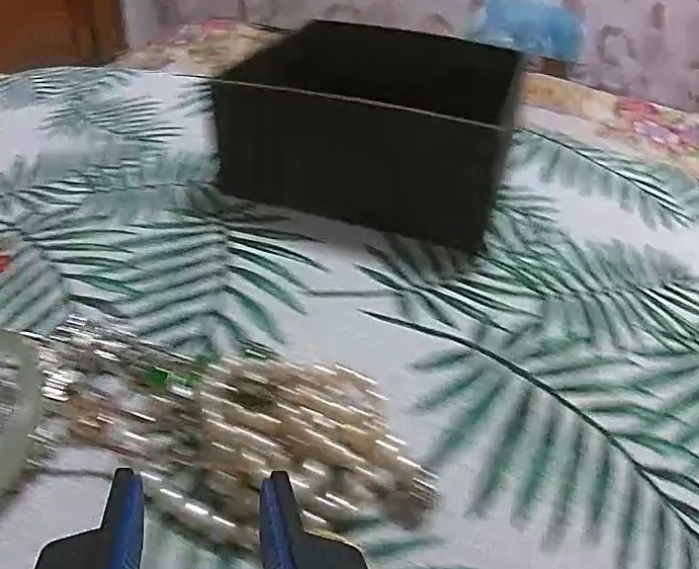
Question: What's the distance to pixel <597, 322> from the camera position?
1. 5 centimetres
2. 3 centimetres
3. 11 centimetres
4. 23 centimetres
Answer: 4

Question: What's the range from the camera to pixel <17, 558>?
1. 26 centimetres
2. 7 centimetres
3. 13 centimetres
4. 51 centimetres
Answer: 3

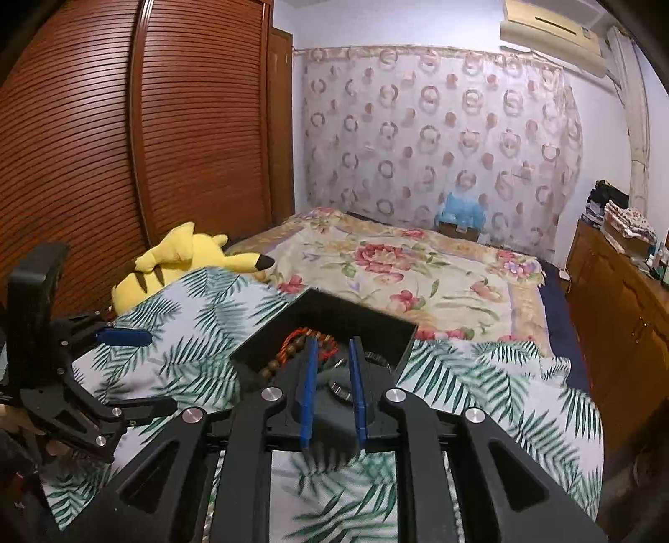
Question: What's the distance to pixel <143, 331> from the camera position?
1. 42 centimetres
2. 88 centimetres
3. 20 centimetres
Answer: 3

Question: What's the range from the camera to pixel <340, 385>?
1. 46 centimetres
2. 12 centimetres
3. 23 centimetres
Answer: 3

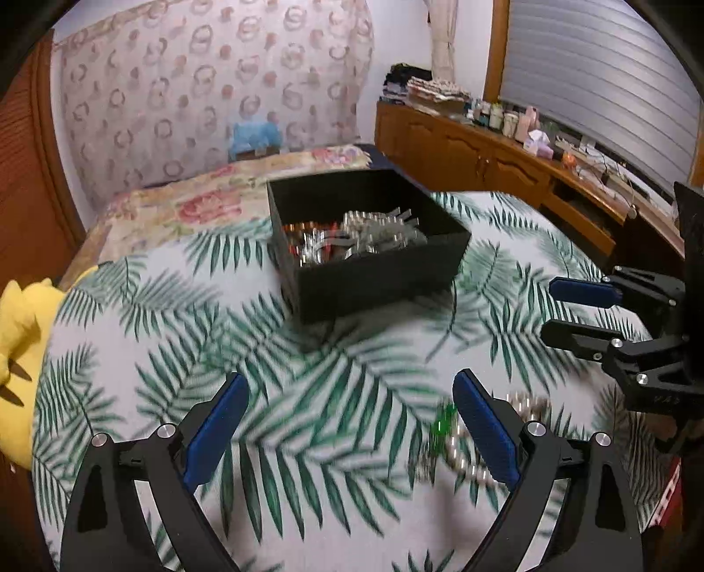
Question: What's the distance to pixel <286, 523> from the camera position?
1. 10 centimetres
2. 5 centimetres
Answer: 1

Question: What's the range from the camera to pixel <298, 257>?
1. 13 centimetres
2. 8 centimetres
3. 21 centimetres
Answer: 3

